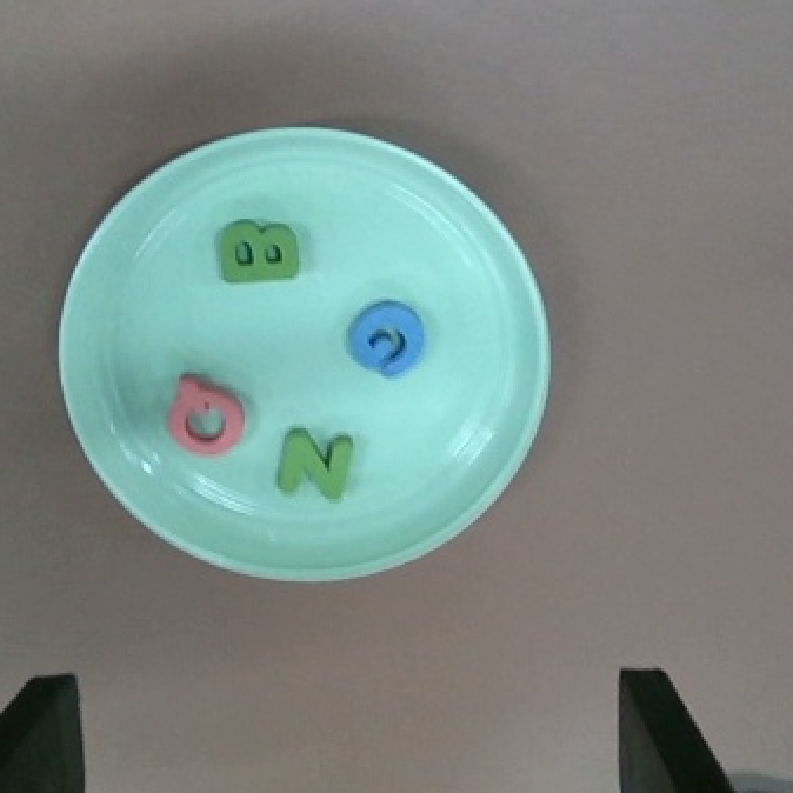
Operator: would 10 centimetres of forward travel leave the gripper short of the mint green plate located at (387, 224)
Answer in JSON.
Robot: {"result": true}
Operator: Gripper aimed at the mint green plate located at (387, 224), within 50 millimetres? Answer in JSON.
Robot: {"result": false}
